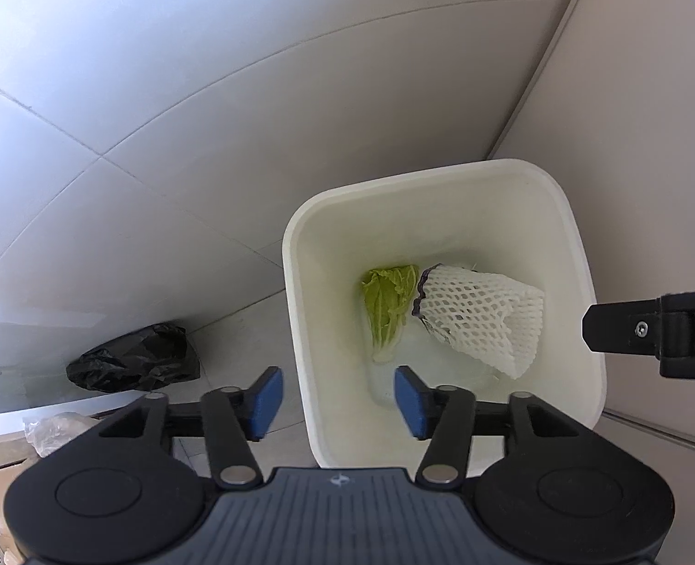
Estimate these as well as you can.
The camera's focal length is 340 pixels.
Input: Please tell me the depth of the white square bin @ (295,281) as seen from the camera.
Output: ~21.8cm
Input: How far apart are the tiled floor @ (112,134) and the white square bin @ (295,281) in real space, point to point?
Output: ~14.6cm
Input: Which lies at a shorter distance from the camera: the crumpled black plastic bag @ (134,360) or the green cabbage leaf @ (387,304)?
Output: the green cabbage leaf
